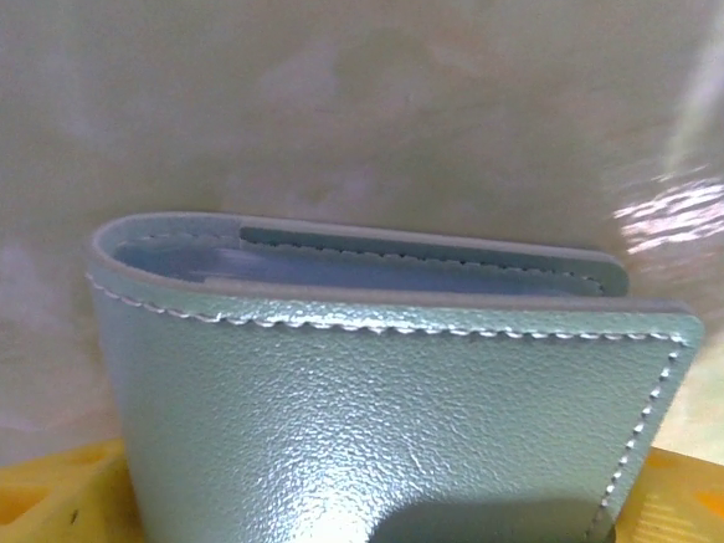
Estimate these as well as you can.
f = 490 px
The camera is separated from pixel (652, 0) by 59 millimetres.
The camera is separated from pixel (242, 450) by 57 millimetres.
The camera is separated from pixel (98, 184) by 69 millimetres.
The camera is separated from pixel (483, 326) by 52 millimetres.
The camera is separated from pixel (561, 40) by 61 millimetres.
